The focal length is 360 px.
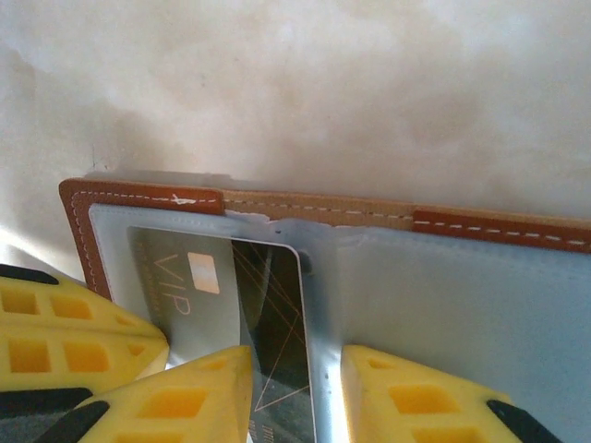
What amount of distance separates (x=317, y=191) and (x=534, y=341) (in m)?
0.053

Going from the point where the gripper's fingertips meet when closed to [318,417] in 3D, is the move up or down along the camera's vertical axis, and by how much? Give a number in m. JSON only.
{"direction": "down", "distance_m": 0.017}

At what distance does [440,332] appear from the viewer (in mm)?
78

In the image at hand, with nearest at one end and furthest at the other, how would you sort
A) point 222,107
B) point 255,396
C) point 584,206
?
1. point 584,206
2. point 222,107
3. point 255,396

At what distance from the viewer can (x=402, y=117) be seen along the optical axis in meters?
0.068

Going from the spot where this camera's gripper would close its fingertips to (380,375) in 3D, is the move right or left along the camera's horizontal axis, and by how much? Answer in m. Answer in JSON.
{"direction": "right", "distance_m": 0.016}

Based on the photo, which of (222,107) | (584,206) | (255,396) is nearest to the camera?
(584,206)

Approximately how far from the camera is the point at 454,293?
73 millimetres

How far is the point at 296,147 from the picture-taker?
7.9cm

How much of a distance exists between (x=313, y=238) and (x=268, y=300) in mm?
20

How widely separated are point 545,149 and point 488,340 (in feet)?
0.127

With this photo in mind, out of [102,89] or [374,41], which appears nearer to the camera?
[374,41]

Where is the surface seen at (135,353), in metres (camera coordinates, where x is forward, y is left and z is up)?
(0.098, 0.044, -0.035)

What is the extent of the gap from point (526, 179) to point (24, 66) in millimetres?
130

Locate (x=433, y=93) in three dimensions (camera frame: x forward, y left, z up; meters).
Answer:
(0.065, -0.025, 0.024)

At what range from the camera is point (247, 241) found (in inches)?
3.33

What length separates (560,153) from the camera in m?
0.061

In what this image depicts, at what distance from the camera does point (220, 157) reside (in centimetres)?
8.8

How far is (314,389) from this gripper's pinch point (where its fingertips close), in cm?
0.9

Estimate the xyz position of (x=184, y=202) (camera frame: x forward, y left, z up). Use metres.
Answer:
(0.090, 0.028, 0.006)

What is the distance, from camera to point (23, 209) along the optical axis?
12.9 centimetres

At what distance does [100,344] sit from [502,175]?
98 mm

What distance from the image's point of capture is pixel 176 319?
10.6 cm

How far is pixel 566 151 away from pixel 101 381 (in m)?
0.103

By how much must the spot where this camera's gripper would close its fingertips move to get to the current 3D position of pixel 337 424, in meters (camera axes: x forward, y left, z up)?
(0.005, -0.011, -0.019)

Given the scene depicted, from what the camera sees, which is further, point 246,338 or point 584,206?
point 246,338

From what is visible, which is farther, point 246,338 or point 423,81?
point 246,338
